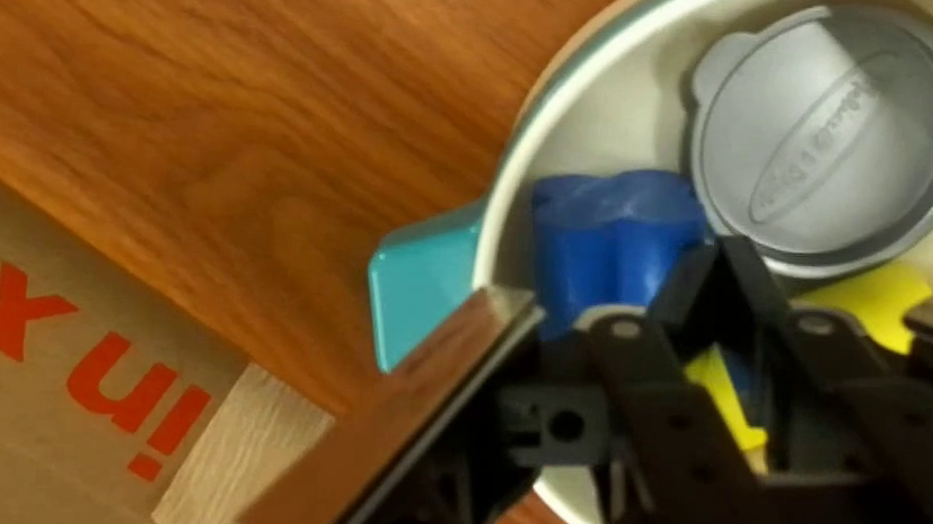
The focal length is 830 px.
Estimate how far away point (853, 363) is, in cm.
11.8
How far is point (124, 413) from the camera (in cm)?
21.4
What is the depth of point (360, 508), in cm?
8.7
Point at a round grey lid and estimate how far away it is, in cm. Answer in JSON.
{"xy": [837, 106], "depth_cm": 18.9}
